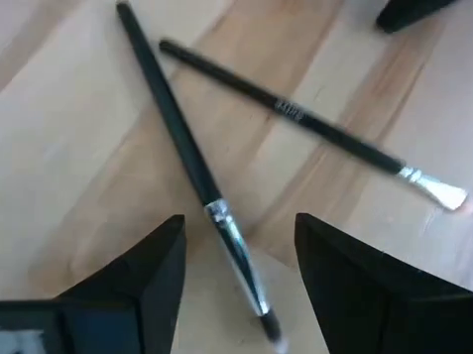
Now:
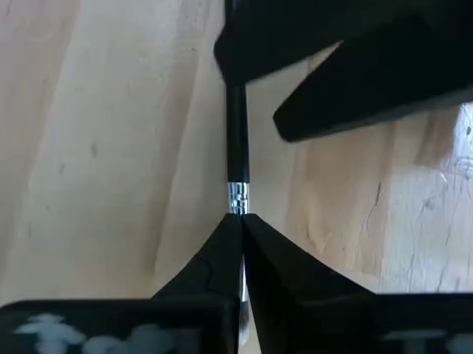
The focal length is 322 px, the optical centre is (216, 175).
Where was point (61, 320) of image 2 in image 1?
on the gripper
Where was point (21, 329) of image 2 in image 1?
on the gripper
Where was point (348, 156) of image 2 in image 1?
[164, 207]
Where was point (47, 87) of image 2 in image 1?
out of view
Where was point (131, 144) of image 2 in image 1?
out of view
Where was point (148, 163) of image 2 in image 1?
out of view
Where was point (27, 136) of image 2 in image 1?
out of view
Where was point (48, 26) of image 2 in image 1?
out of view
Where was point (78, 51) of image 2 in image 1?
out of view
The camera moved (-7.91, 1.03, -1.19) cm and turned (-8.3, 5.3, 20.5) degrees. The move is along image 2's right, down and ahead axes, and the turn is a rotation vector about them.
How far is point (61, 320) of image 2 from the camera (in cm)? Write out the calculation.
Same point in image 1: it moves with the camera, so can't triangulate
Depth by eye ≈ 3.5 cm
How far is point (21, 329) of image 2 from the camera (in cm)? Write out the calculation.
Same point in image 1: it moves with the camera, so can't triangulate
Depth by eye ≈ 3.5 cm
